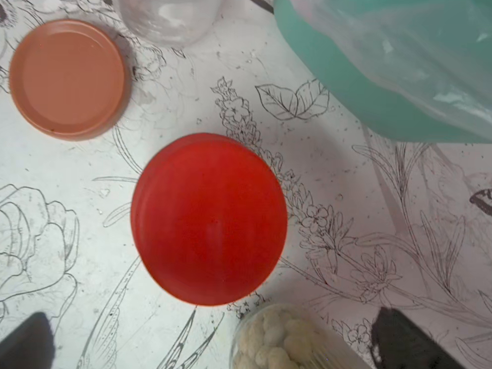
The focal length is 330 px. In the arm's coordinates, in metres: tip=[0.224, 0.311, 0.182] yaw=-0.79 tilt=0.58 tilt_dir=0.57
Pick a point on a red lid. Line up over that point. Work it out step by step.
Red lid: at (207, 213)
Going straight down, the gripper lands at: (202, 286)
Gap right in the image ≈ 0.002 m
Gap up in the image ≈ 0.028 m
Image right, in the arm's axes = (cos(yaw), sin(yaw)) = (cos(-0.79), sin(-0.79)) = (0.704, -0.710)
Image up, in the arm's axes = (-sin(yaw), cos(yaw)) = (0.710, 0.704)
Move = gap right · image right + gap up · image up = 0.002 · (0.704, -0.710) + 0.028 · (0.710, 0.704) = (0.021, 0.018) m
New position = tip + move = (0.224, 0.311) + (0.021, 0.018) = (0.245, 0.329) m
Distance to move = √(0.021² + 0.018²) = 0.028 m
Lined up before the move (within 0.02 m)? 0.028 ≥ 0.02, so no
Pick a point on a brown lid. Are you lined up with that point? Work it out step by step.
Brown lid: at (68, 68)
Going straight down, the gripper lands at: (202, 286)
Gap right in the image ≈ -0.088 m
Gap up in the image ≈ 0.114 m
Image right, in the arm's axes = (cos(yaw), sin(yaw)) = (cos(-0.79), sin(-0.79)) = (0.704, -0.710)
Image up, in the arm's axes = (-sin(yaw), cos(yaw)) = (0.710, 0.704)
Move = gap right · image right + gap up · image up = -0.088 · (0.704, -0.710) + 0.114 · (0.710, 0.704) = (0.019, 0.143) m
New position = tip + move = (0.224, 0.311) + (0.019, 0.143) = (0.243, 0.454) m
Distance to move = √(0.019² + 0.143²) = 0.144 m
Lined up (within 0.02 m)? 0.144 ≥ 0.02, so no
